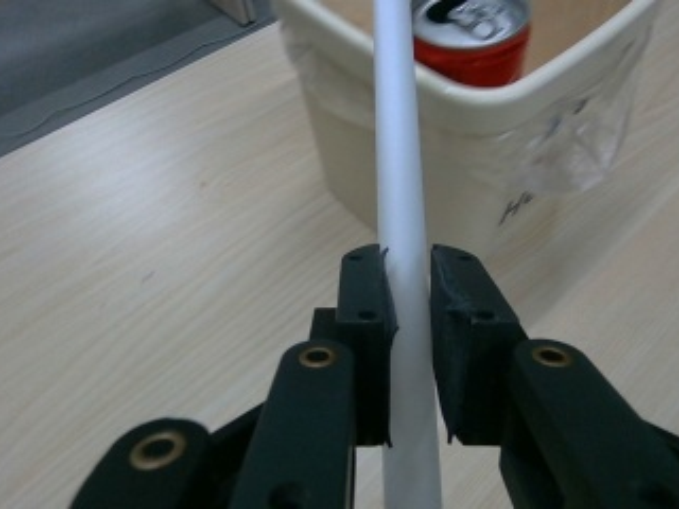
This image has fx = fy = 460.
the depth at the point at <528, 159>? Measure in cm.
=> Approximately 21.4 cm.
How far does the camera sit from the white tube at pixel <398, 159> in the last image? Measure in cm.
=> I'd estimate 11.6 cm.
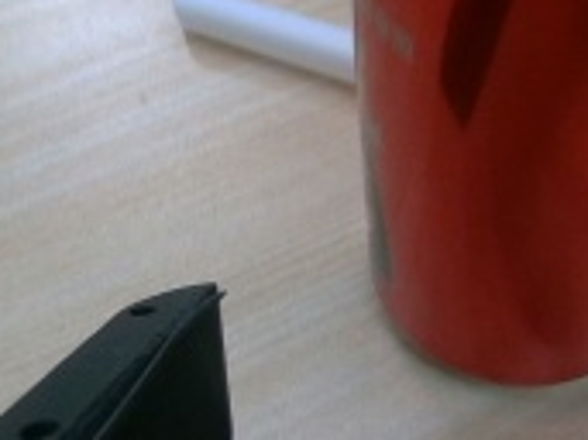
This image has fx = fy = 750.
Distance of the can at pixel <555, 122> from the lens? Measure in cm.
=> The depth is 7.8 cm.
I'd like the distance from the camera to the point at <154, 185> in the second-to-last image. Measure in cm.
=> 37.4 cm.
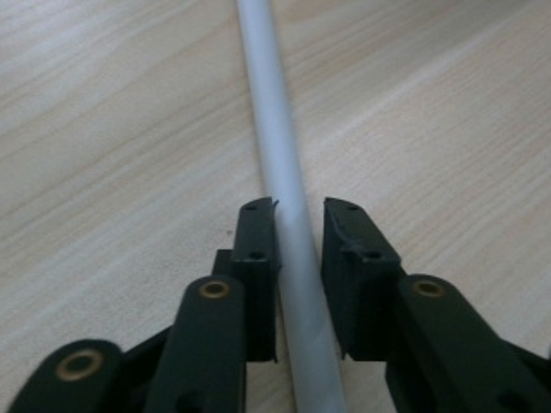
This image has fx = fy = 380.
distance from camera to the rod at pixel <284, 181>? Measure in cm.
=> 10.1 cm or so.
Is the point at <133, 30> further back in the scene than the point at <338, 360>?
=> Yes
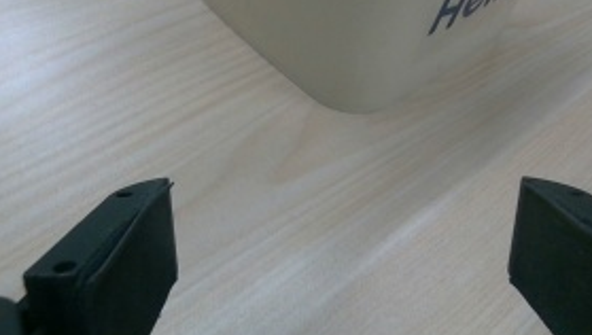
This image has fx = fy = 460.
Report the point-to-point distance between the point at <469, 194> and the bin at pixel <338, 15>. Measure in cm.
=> About 9.3 cm.
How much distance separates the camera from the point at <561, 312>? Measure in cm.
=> Roughly 7.9 cm.
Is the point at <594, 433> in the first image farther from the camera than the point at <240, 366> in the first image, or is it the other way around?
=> The point at <240, 366> in the first image, it's more distant.
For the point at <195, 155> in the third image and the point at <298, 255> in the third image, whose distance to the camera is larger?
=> It would be the point at <195, 155> in the third image.
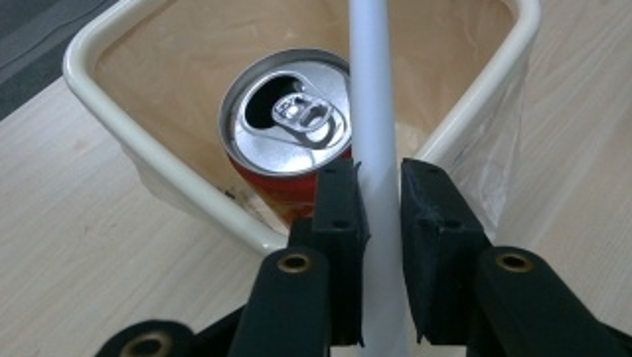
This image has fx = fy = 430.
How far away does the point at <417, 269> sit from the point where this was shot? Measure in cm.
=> Roughly 8.3 cm from the viewpoint.
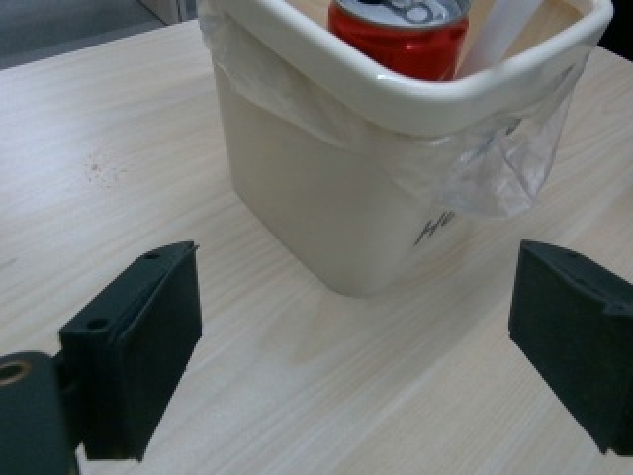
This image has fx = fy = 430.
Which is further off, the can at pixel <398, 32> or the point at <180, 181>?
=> That's the point at <180, 181>.
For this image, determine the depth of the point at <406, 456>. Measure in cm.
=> Looks like 20.8 cm.
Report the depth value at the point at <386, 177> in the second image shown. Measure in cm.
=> It's about 10.6 cm away.
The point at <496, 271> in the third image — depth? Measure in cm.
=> I'd say 11.5 cm.
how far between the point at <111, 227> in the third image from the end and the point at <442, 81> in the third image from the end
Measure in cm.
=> Somewhere around 20.1 cm.
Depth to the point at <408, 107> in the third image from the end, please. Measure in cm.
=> The point at <408, 107> in the third image from the end sits about 22.5 cm away.
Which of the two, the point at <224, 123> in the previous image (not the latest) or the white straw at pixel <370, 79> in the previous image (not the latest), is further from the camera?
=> the point at <224, 123> in the previous image (not the latest)
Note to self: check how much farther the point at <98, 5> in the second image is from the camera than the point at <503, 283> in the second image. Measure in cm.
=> Around 10.3 cm, I think.
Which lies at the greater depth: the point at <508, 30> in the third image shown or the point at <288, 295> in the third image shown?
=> The point at <508, 30> in the third image shown is the farther one.
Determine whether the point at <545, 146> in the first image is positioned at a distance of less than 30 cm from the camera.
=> Yes
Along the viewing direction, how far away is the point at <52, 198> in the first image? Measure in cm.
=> Close to 37.7 cm.
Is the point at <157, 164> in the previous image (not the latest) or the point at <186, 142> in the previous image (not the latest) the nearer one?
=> The point at <157, 164> in the previous image (not the latest) is closer.
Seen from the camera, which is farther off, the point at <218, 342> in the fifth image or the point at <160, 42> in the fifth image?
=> The point at <160, 42> in the fifth image sits farther back.
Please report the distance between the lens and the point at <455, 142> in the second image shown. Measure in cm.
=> I'd say 8.8 cm.
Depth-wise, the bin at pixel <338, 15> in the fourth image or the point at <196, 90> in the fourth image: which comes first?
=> Looks like the bin at pixel <338, 15> in the fourth image.
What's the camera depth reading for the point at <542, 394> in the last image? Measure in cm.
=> It's 23.3 cm away.
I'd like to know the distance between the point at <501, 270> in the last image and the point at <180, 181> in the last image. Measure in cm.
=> Approximately 22.7 cm.
